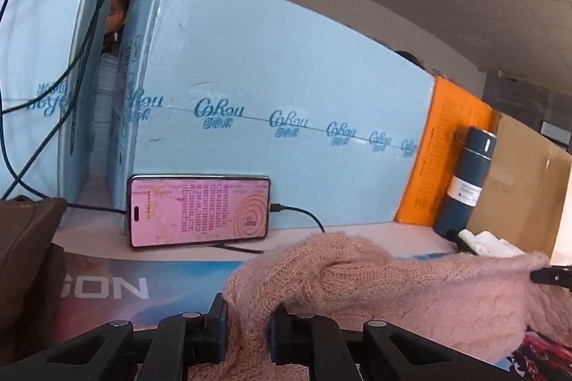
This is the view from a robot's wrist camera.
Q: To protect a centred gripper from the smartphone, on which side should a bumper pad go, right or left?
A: left
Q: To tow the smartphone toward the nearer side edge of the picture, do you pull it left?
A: yes
